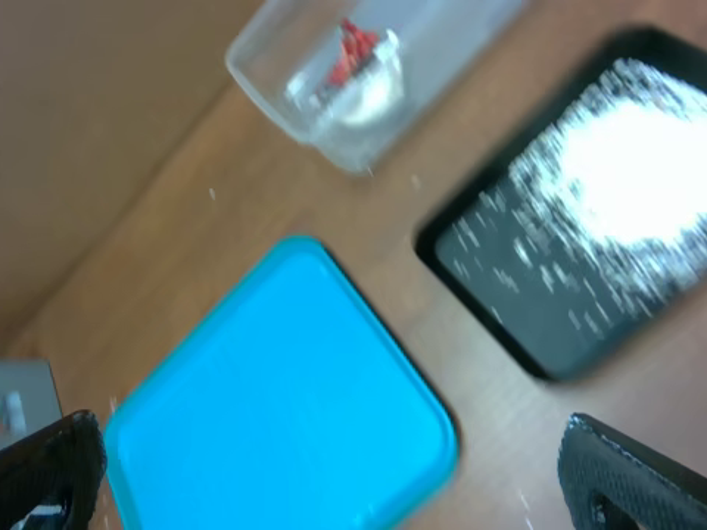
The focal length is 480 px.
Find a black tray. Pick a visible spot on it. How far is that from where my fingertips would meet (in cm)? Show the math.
Where the fingertips would meet: at (327, 438), depth ≈ 9.5 cm
Black tray: at (560, 318), depth ≈ 40.5 cm
Forward = object depth - fingertip depth = 40.5 - 9.5 = 31.0 cm
Right of the fingertips ≈ 19.8 cm
Down from the fingertips ≈ 1.3 cm
Straight-line distance = √(forward² + right² + down²) = √(31.0² + 19.8² + 1.3²) = 36.8 cm
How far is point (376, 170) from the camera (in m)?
0.538
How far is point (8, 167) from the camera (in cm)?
60.7
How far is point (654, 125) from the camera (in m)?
0.402
